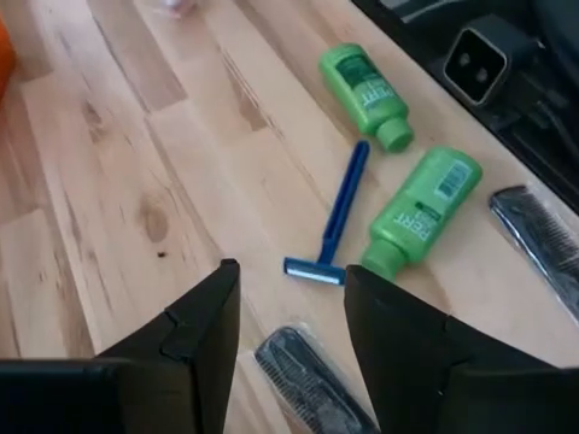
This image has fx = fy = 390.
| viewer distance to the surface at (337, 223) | 27.2 centimeters |
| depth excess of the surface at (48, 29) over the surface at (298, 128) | 7.5 centimeters |
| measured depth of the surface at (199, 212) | 28.6 centimeters |
